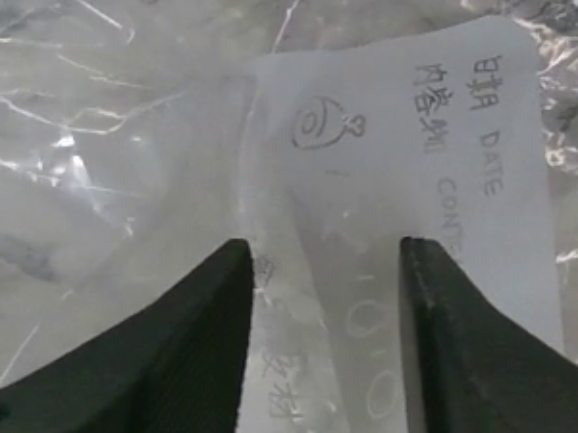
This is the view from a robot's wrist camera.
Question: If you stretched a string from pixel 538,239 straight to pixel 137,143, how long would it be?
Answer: ~8.6 cm

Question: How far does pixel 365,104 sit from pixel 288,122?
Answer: ~1.6 cm

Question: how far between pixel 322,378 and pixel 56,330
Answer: ~6.4 cm

